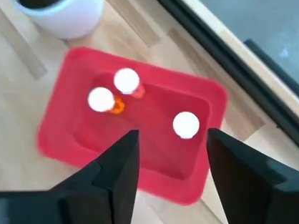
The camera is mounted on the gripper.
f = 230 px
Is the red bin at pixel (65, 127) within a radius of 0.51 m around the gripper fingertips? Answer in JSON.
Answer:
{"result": true}
